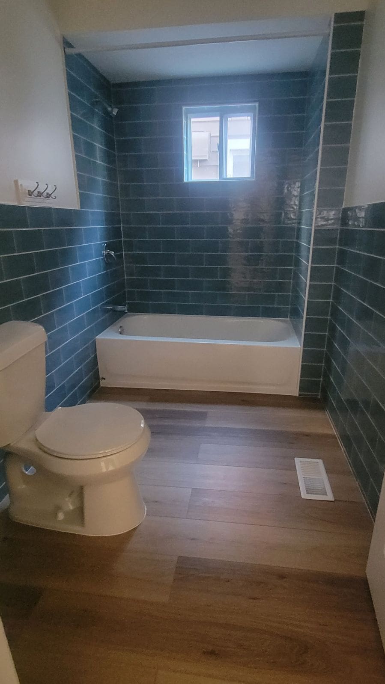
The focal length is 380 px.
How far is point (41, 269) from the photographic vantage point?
2090mm

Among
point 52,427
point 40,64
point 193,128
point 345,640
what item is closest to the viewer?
point 345,640

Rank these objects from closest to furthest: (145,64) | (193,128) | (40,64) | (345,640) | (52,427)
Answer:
(345,640) → (52,427) → (40,64) → (145,64) → (193,128)

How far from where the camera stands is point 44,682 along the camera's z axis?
1140mm

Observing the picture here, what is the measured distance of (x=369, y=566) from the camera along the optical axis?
138cm

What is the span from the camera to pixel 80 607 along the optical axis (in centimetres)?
135

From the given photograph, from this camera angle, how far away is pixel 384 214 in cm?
165

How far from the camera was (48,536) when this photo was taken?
1.65m

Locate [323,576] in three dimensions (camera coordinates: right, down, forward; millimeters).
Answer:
(491, 881, 1439)

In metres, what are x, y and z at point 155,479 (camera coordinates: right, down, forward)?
(-0.19, 0.70, 1.96)

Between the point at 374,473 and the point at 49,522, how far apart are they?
4.73 feet

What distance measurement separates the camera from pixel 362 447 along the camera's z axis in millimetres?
1852

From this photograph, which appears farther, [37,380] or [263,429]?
[263,429]

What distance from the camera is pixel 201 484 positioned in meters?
1.92

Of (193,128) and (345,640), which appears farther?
(193,128)

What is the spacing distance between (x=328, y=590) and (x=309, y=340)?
62.3 inches

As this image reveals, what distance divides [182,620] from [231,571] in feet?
0.84

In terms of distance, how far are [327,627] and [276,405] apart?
1502 millimetres

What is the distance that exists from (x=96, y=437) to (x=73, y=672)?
2.36 ft

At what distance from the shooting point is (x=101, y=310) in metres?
3.02

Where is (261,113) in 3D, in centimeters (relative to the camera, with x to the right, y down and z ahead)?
(54, -179, 301)

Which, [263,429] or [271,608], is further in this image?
[263,429]

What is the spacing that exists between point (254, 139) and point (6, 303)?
240cm
